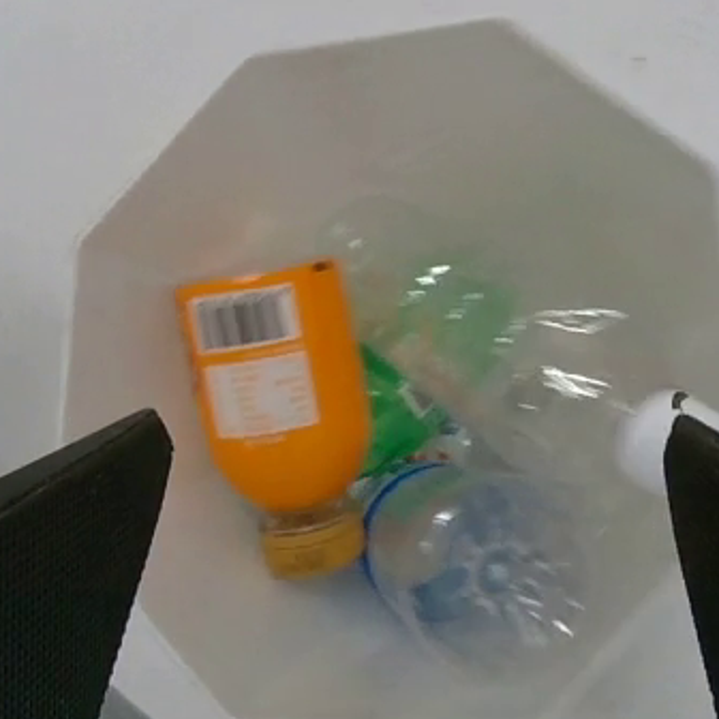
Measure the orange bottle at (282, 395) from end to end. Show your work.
Real size ≈ 11.4 cm
Edges: (256, 274), (322, 573)
Size in the image = √((322 − 256)² + (573 − 274)²) = 306 px
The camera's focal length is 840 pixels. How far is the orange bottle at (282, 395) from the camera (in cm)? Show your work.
Depth = focal length × real size / size in the image = 840 × 11.4 / 306 = 31.3 cm
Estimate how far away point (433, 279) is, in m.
0.42
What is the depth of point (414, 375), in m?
0.38
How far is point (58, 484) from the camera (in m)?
0.11
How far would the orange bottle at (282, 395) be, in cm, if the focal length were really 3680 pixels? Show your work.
Depth = focal length × real size / size in the image = 3680 × 11.4 / 306 = 137.1 cm
